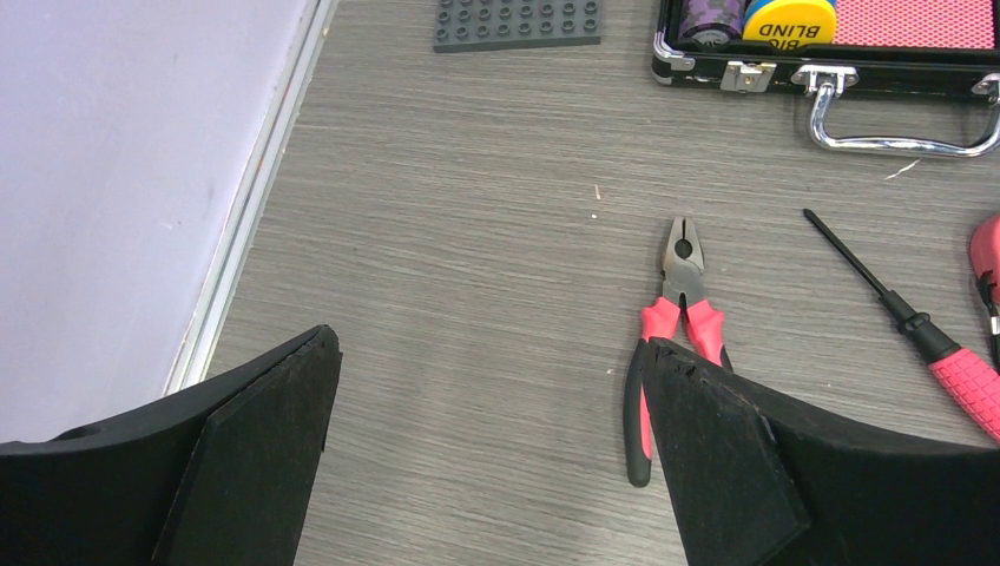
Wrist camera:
If x were measured leftward from the right edge, which of the tape measure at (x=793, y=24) and the image centre would have the higher x, the centre or the object?
=> The centre
Would lifting the tape measure straight up in the picture leave it on the left side of the image?
=> No
